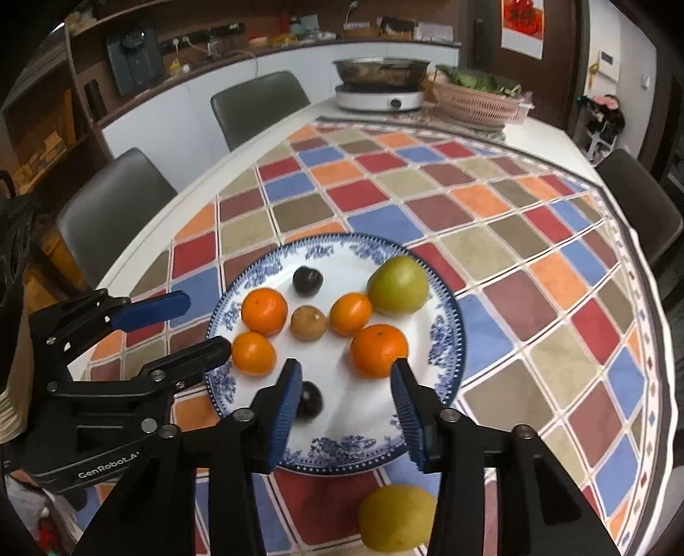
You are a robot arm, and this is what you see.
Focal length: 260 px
> Picture a shutter sliding down over the image from the top. Which gets covered first: the small brown fruit near 308,323 or the yellow fruit near 398,518?
the small brown fruit
> If a depth image from this camera shows near things brighter, would the small brown fruit near 308,323 appear darker than the yellow fruit near 398,518?
yes
